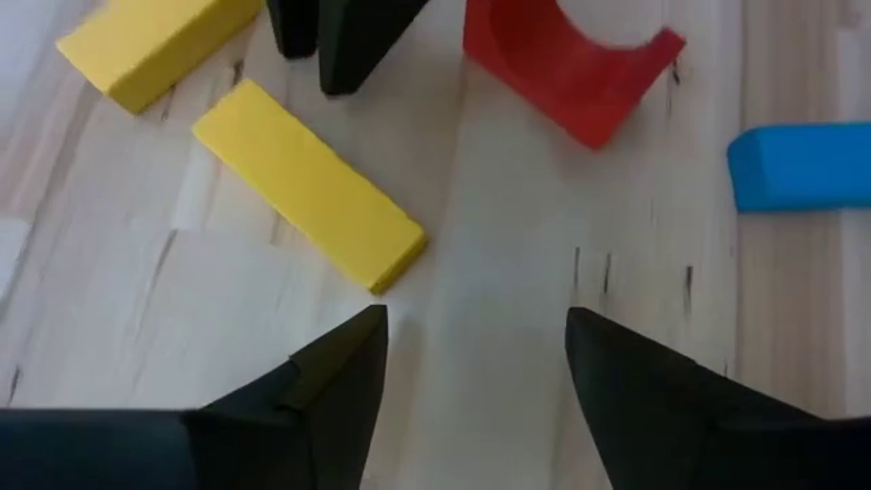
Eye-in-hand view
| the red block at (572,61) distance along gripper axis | 6 cm |
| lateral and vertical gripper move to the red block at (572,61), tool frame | right by 3 cm, up by 6 cm |
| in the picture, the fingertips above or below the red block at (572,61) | below |
